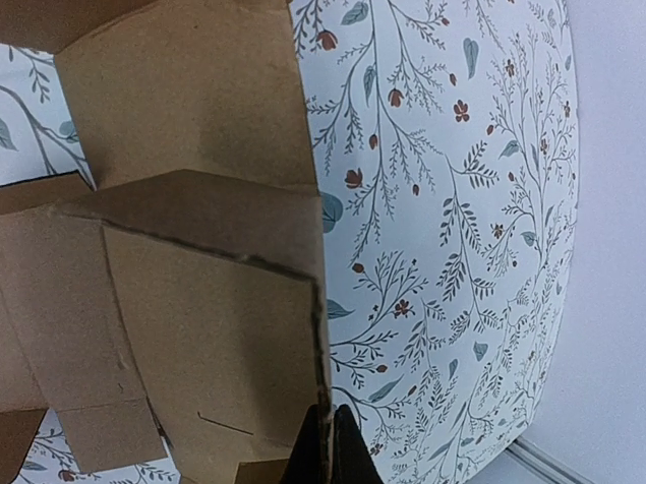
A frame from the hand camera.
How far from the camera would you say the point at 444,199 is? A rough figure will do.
22 cm or so.

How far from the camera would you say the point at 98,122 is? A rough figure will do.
12 cm or so.

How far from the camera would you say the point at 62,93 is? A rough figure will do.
11 cm or so.

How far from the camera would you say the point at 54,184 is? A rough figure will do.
11 cm or so.

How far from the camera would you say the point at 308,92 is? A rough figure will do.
16 cm or so.

